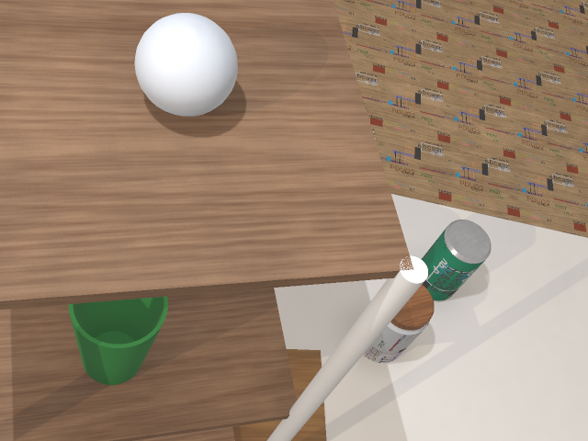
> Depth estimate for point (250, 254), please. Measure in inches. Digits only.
16.3
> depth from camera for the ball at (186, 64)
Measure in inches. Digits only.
16.0
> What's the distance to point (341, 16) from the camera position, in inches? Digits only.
91.1
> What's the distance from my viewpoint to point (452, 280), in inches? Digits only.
40.3
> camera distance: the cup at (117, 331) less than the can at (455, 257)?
yes
